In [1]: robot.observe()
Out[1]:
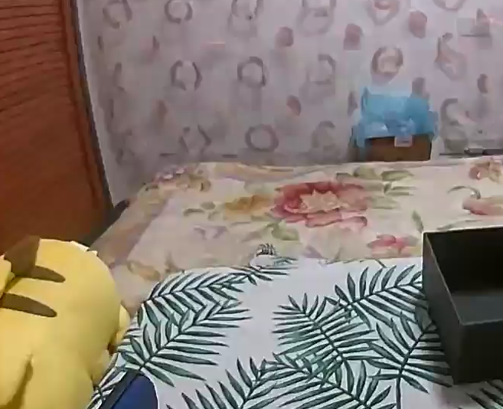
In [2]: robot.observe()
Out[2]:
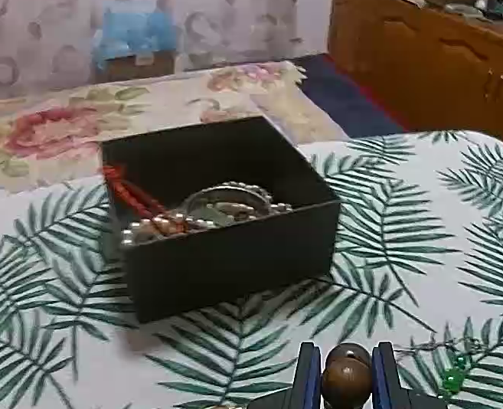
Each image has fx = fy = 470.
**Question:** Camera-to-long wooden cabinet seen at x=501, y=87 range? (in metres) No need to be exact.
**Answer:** 1.36 meters.

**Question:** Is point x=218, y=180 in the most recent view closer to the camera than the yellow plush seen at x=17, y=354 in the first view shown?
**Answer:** Yes.

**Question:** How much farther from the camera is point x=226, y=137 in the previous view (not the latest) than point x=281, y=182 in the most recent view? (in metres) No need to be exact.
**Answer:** 1.94 meters.

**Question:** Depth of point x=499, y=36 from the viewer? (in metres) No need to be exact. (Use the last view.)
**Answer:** 1.34 meters.

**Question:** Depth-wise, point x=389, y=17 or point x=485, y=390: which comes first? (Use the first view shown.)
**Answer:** Point x=485, y=390.

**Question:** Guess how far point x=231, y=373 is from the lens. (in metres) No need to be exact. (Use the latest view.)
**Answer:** 0.23 meters.

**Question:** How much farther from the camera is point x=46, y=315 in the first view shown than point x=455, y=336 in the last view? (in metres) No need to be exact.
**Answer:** 0.37 meters.

